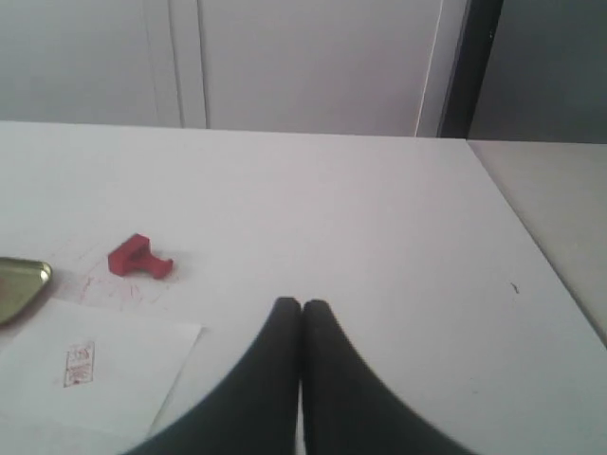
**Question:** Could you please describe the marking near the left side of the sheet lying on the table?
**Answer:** It is a small dark printed mark with a roughly square, patterned shape.

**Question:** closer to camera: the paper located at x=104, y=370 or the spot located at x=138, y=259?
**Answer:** The paper is closer to the camera.

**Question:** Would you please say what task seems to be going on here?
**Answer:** The task isn't certain, but it may involve picking up the red object and using it on the paper, perhaps to stamp it.

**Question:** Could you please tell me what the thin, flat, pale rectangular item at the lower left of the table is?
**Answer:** A sheet of white paper

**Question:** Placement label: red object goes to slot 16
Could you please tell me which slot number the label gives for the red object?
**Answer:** The label gives slot 16 for the red object.

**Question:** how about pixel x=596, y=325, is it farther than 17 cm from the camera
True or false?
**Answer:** true

